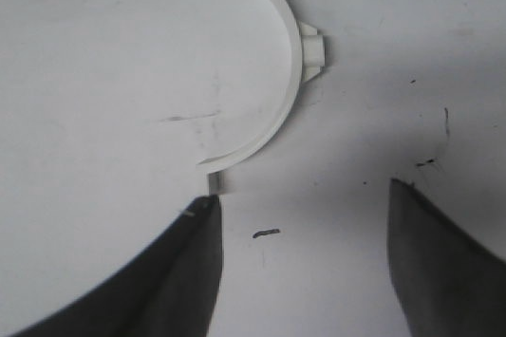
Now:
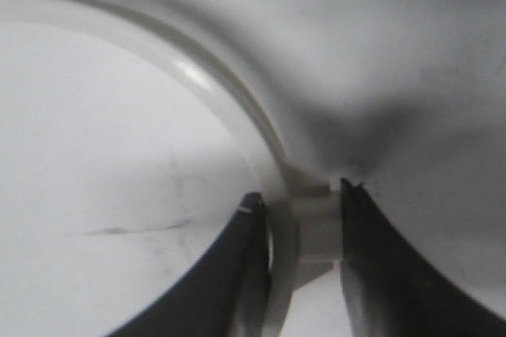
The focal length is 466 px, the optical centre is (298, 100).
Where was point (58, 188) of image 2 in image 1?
[147, 91]
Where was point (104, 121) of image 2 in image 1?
[179, 53]
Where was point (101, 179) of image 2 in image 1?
[172, 86]
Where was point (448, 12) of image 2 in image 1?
[353, 0]
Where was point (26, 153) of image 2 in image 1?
[132, 70]
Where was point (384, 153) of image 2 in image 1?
[325, 70]
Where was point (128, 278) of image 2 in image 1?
[180, 149]
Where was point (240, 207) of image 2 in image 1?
on the gripper
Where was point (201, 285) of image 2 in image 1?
on the gripper
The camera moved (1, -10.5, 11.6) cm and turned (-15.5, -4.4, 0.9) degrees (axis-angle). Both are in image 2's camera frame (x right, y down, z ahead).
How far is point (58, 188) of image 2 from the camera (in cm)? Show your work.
Same point in image 1: (147, 91)
Lens distortion: small
Corrected for the turn = (147, 91) rotated by (15.5, 4.4, -0.9) degrees = (179, -35)
Parallax in y = -35 − 188 = -223 px
Pixels from centre = -35 − 100 = -135 px
Depth = (focal length × move down − pixels from centre × move ahead) / parallax = (466 × (-10.5) − (-135) × 11.6) / (-223) = (-4893 − (-1566)) / (-223) = -3327 / (-223) = 14.9 cm
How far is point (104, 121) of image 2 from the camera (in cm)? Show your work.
Same point in image 1: (179, 53)
Lens distortion: small
Corrected for the turn = (179, 53) rotated by (15.5, 4.4, -0.9) degrees = (208, -78)
Parallax in y = -78 − 121 = -199 px
Pixels from centre = -78 − 100 = -178 px
Depth = (focal length × move down − pixels from centre × move ahead) / parallax = (466 × (-10.5) − (-178) × 11.6) / (-199) = (-4893 − (-2064.8)) / (-199) = -2828.2 / (-199) = 14.2 cm
